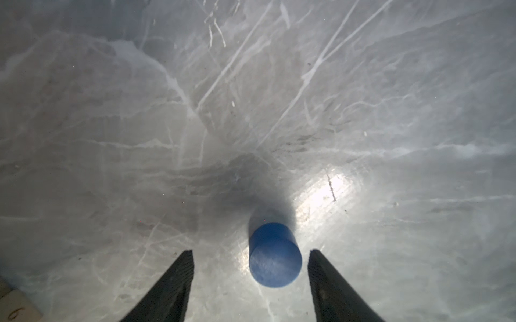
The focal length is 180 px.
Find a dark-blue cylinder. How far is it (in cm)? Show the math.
Location: (275, 259)
Edges: (249, 255), (301, 254)
Size in the image = √((301 - 249)² + (255 - 254)²) = 52 px
Actual size ≈ 2.9 cm
Distance from the camera = focal length · actual size / size in the image = 180 · 2.9 / 52 = 10.0 cm
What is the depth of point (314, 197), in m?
0.11
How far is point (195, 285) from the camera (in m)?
0.12
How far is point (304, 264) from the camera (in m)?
0.12
